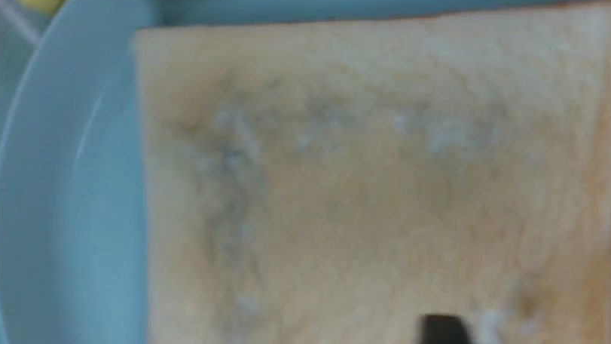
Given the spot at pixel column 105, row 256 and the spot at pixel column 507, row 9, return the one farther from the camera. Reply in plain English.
Looks like the spot at pixel column 105, row 256.
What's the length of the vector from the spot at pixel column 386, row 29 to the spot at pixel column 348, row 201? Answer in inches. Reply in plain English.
~1.5 in
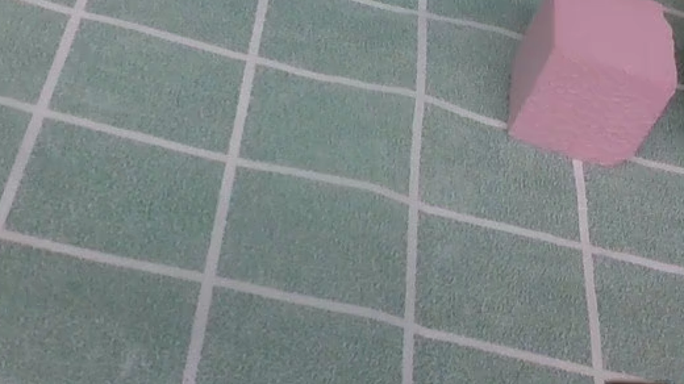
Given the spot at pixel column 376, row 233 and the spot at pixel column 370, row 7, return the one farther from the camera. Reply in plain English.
Looks like the spot at pixel column 370, row 7.
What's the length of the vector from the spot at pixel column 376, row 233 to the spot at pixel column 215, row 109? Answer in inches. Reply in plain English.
~2.0 in
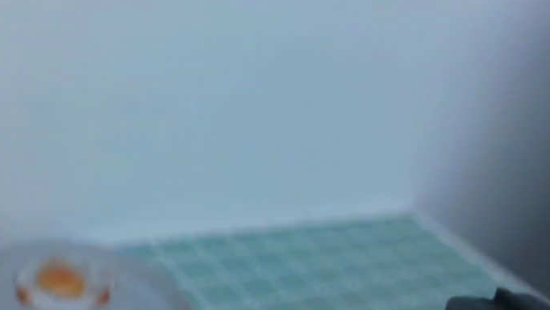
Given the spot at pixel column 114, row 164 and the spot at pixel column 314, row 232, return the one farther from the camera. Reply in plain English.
Looks like the spot at pixel column 314, row 232.
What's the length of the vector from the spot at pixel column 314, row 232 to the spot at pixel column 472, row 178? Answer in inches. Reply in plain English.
~13.0 in
